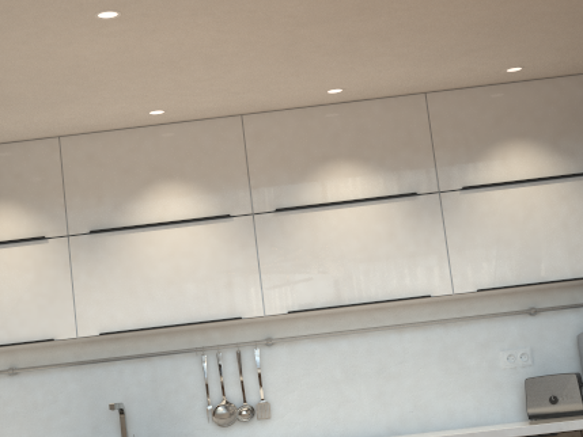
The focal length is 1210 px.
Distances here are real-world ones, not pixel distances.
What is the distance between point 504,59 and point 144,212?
176 centimetres

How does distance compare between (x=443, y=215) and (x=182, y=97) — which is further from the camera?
(x=443, y=215)

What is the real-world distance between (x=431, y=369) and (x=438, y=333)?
18 centimetres

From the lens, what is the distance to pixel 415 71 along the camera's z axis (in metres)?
5.21

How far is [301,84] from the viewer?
17.1ft

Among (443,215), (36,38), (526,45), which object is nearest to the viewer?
(36,38)

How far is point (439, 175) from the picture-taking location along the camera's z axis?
5560 millimetres

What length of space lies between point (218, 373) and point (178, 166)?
40.0 inches

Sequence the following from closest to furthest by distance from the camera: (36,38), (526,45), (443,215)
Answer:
(36,38) < (526,45) < (443,215)

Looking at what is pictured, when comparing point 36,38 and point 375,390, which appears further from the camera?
point 375,390

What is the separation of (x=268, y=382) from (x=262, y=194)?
0.91m

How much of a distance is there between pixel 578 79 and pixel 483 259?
957 millimetres

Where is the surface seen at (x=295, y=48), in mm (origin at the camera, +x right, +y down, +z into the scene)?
(15, -657, 4638)

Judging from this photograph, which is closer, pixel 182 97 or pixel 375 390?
pixel 182 97

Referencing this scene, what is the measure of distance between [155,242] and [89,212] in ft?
1.12

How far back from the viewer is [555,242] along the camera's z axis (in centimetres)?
552

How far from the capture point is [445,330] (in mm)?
5778

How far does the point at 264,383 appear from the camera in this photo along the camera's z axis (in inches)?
226

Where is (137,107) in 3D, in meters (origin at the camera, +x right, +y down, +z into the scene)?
(-0.67, -0.49, 5.25)

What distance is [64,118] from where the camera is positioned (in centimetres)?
528

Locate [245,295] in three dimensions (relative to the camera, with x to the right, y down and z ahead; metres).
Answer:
(-0.21, 0.35, 5.49)

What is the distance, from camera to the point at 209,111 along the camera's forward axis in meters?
5.49

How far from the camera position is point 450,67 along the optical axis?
5.22 m
